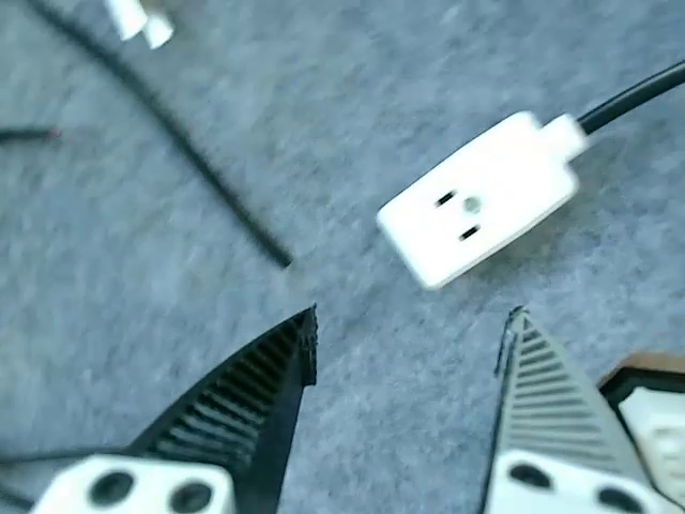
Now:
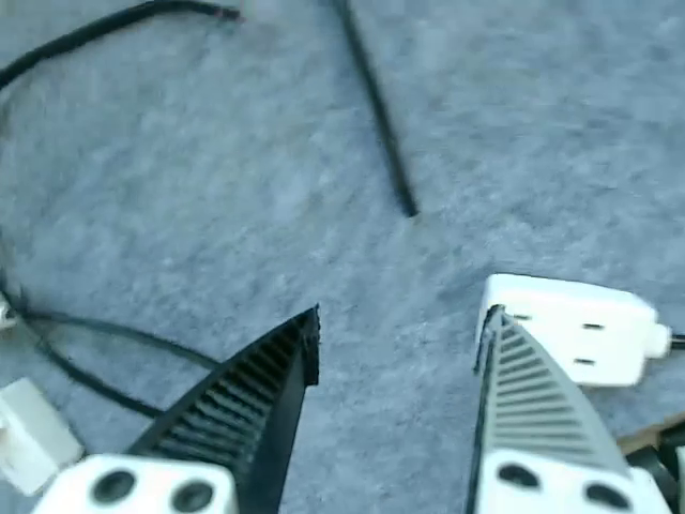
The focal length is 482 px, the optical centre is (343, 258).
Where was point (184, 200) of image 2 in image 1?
[78, 313]
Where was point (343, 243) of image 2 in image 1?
[237, 308]
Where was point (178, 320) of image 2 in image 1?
[118, 424]
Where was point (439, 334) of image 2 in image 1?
[359, 362]
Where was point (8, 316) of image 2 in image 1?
out of view
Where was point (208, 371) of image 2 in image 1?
hidden
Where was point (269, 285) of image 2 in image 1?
[186, 367]
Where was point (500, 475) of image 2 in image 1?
on the gripper
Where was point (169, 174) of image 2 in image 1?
[55, 292]
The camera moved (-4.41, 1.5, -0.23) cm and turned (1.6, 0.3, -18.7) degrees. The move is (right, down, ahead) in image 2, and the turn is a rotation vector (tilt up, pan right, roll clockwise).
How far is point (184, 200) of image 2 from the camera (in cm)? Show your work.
Same point in image 1: (78, 313)
Lens distortion: small
Without the rotation = (78, 313) rotated by (-1.6, -0.3, 18.7) degrees = (69, 238)
Parallax in x = 69 - 184 = -115 px
Pixels from centre = 69 - 343 = -274 px
Depth = (focal length * move right - pixels from centre * move ahead) / parallax = (482 * (-4.41) - (-274) * (-0.23)) / (-115) = (-2125.62 - 63.02) / (-115) = -2188.64 / (-115) = 19.0 cm
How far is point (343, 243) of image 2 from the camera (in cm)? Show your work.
Same point in image 1: (237, 308)
Lens distortion: small
Without the rotation = (237, 308) rotated by (-1.6, -0.3, 18.7) degrees = (221, 284)
Parallax in x = 221 - 343 = -122 px
Pixels from centre = 221 - 343 = -122 px
Depth = (focal length * move right - pixels from centre * move ahead) / parallax = (482 * (-4.41) - (-122) * (-0.23)) / (-122) = (-2125.62 - 28.06) / (-122) = -2153.68 / (-122) = 17.7 cm
